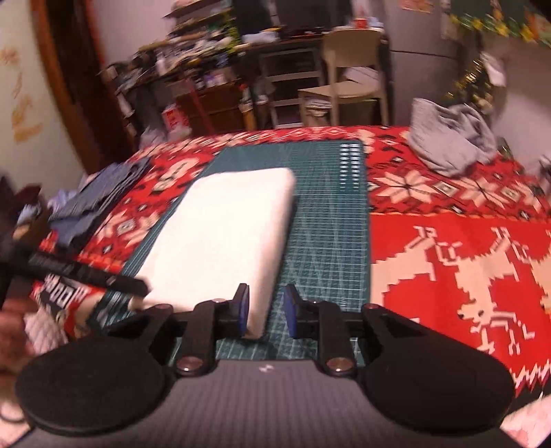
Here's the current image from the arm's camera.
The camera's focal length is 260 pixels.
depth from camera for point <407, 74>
It's 1209 mm away.

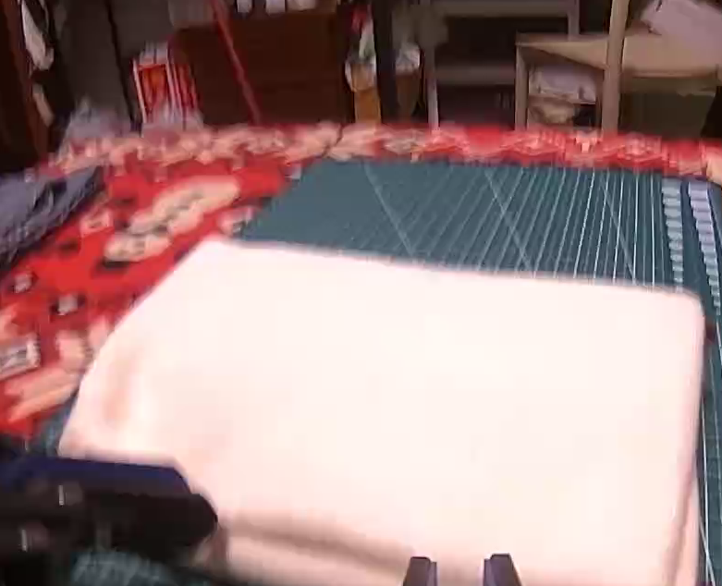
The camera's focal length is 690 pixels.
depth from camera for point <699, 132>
It's 1551 mm away.

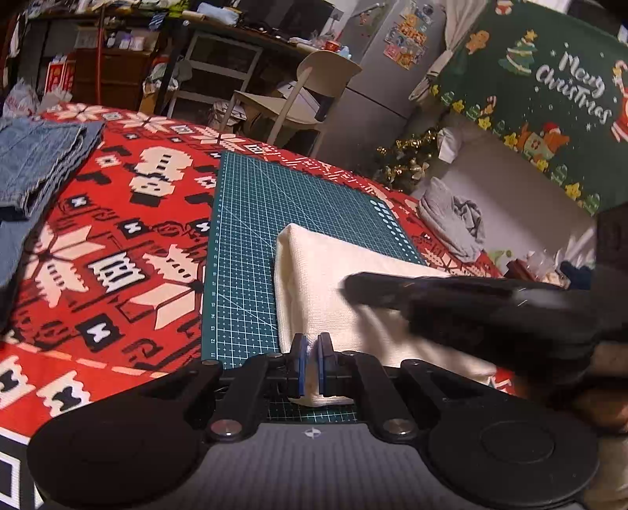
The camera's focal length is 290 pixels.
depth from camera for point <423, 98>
It's 1358 mm away.

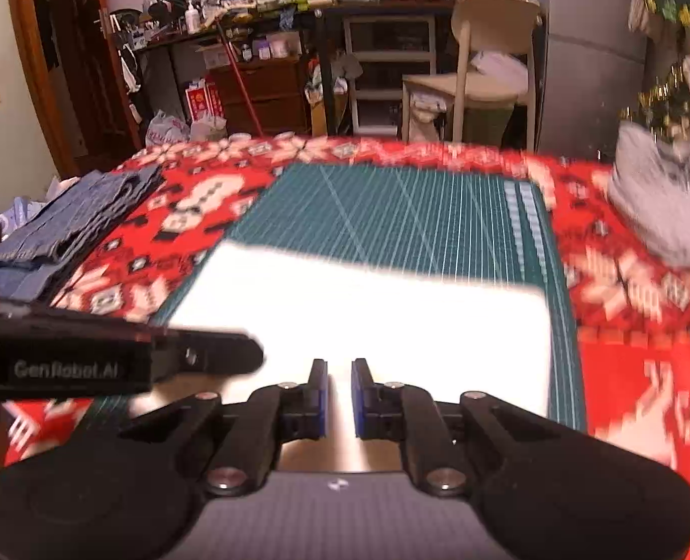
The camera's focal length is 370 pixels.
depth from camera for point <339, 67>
It's 1618 mm away.

